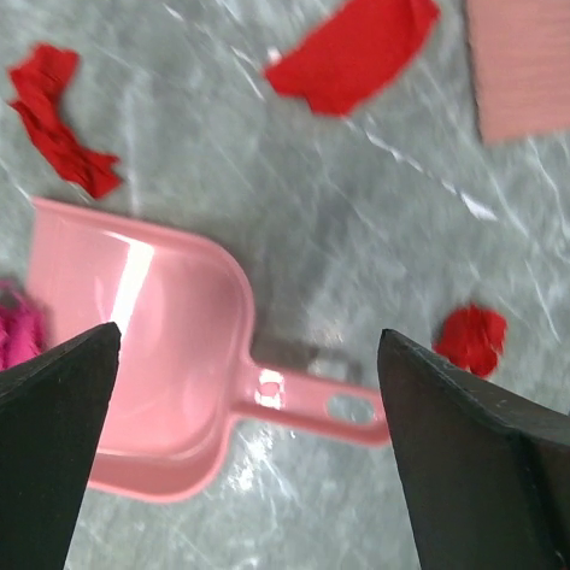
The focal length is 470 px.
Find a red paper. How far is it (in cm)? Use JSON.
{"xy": [357, 52], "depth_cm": 24.7}
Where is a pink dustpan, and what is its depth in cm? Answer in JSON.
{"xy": [177, 298], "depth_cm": 25.9}
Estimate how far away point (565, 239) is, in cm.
26.8
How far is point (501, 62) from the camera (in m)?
0.25
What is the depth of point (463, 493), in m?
0.08
